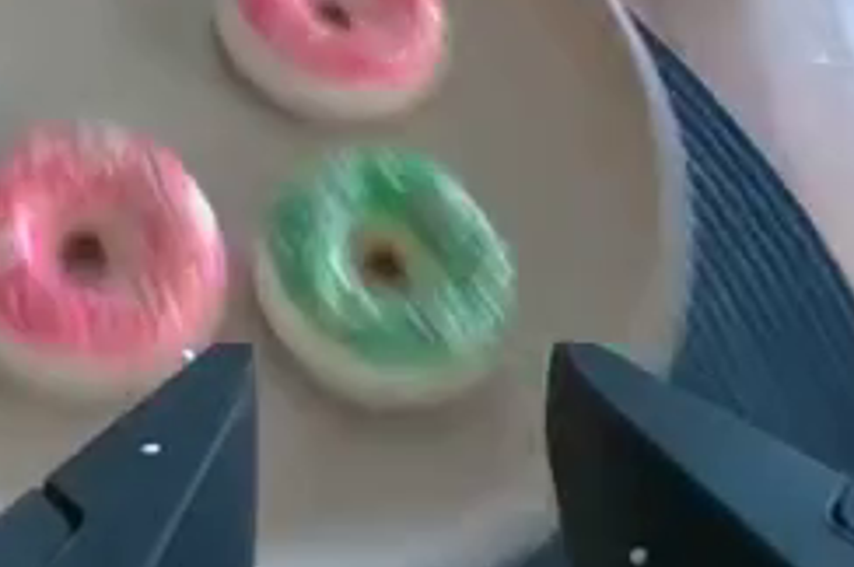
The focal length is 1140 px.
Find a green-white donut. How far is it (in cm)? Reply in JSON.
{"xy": [383, 264], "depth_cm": 20.3}
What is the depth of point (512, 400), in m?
0.197
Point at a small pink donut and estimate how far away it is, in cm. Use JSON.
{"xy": [89, 243], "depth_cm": 18.9}
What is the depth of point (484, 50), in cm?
24.7
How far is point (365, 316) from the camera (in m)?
0.197
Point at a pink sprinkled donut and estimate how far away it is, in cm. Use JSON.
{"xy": [330, 8], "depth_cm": 22.9}
